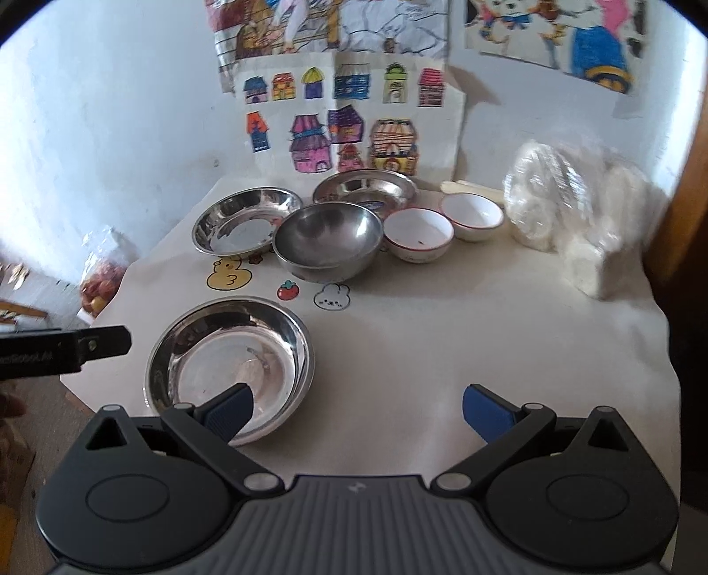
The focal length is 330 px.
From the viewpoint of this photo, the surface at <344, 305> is 0.35 m away.
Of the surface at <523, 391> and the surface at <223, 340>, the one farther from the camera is the surface at <223, 340>.
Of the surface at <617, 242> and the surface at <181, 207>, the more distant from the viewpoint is the surface at <181, 207>.
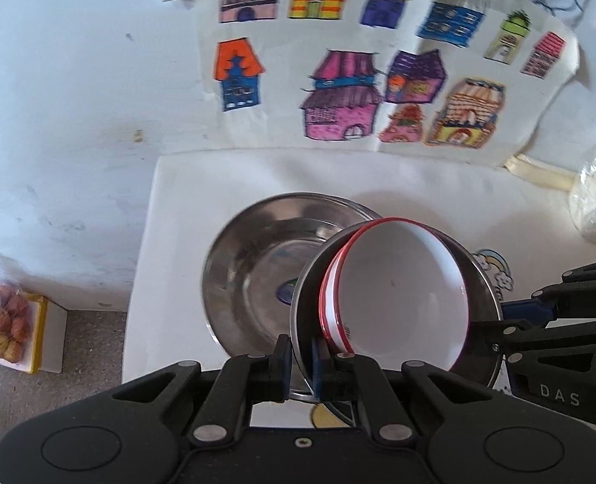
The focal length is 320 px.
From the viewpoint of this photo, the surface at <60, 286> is 0.65 m away.
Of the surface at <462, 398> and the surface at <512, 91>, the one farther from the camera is the surface at <512, 91>.
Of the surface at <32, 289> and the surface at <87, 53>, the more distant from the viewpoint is the surface at <32, 289>.
